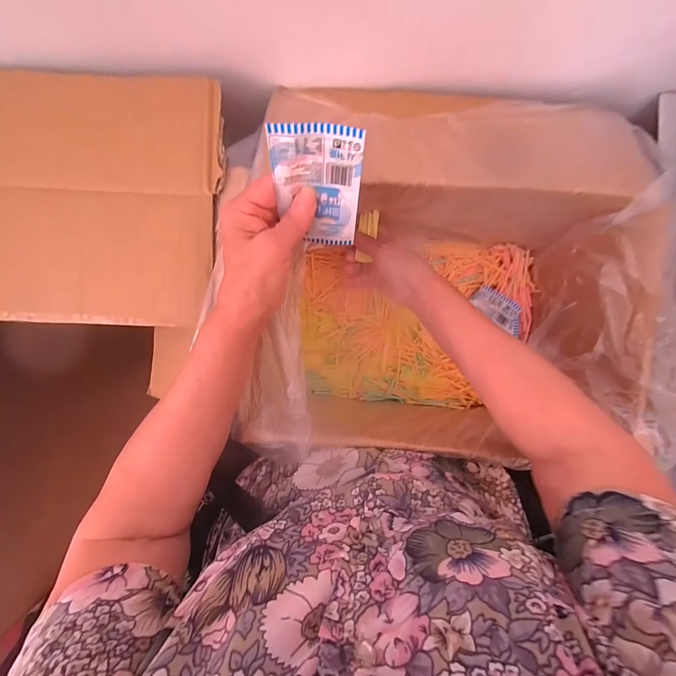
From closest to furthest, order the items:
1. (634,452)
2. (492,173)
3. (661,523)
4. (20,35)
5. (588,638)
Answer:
(588,638), (661,523), (634,452), (492,173), (20,35)

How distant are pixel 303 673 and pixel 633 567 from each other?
0.591 feet

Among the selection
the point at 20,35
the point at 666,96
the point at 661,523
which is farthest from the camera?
the point at 20,35

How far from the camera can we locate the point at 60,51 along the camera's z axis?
788mm

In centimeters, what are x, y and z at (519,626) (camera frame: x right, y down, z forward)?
(8.8, 14.0, 15.5)

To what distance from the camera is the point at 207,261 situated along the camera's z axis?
30.4 centimetres

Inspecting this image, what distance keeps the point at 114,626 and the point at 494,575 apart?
0.741ft

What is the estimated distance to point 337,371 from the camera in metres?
0.505

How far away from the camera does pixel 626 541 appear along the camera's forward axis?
18.0cm

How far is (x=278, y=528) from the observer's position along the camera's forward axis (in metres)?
0.226

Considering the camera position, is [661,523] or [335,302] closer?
[661,523]

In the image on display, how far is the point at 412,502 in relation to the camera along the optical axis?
0.256 meters

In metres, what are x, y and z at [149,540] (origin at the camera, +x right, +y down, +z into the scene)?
(-0.148, 0.160, 0.250)

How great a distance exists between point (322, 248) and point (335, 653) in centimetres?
43.2

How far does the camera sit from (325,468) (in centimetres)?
29.8

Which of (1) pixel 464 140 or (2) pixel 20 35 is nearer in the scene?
(1) pixel 464 140

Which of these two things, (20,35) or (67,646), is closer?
(67,646)

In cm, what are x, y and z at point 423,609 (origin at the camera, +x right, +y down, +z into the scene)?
(4.6, 14.6, 17.1)

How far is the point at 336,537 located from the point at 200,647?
0.308 feet

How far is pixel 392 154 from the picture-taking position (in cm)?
30.3

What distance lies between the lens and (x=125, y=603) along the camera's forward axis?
0.203m

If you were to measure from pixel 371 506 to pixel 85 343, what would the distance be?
0.541 meters

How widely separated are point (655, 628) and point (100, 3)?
140.3 cm
